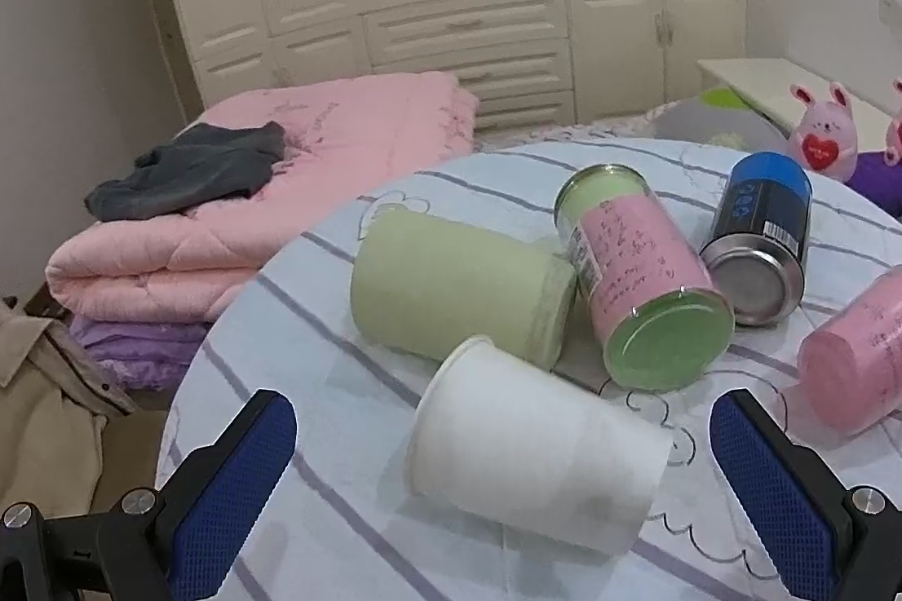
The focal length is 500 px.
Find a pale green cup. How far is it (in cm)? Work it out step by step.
Position in the image: (455, 288)
Edge pixels: (353, 267), (568, 314)
Size in the image = sqrt((568 - 353)^2 + (314 - 267)^2) = 220 px
Physical size ≈ 10.7 cm
Distance = focal length * physical size / size in the image = 500 * 10.7 / 220 = 24.3 cm
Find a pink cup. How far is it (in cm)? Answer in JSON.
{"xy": [878, 349], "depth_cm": 16.5}
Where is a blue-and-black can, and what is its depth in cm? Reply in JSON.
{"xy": [759, 232], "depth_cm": 23.3}
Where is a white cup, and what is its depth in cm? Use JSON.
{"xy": [535, 454], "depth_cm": 15.5}
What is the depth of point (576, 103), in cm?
195.1
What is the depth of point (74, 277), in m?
0.808
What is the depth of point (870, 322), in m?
0.174
